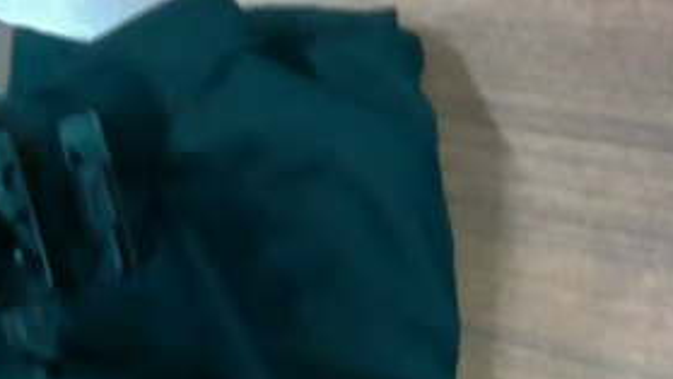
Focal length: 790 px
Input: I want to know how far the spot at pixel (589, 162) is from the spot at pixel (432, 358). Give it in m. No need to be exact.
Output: 0.12
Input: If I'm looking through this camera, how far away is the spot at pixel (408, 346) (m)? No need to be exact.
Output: 0.37
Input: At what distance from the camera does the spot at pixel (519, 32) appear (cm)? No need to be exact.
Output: 42
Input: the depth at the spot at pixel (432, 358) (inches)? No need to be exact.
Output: 15
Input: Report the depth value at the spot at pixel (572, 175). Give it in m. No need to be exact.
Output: 0.40
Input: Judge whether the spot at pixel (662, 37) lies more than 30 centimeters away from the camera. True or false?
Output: True
